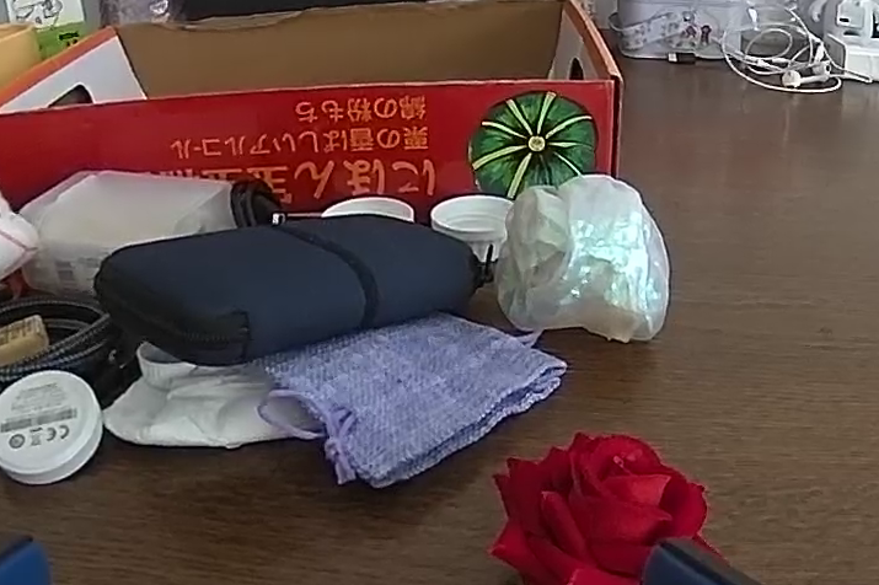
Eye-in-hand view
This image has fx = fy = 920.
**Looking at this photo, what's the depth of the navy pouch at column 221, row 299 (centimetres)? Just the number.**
27.0

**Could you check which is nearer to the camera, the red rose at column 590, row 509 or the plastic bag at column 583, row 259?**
red rose

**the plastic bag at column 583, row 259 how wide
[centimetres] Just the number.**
5.8

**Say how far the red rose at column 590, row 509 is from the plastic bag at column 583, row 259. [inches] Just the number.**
4.5

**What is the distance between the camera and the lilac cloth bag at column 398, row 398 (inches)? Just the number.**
11.0

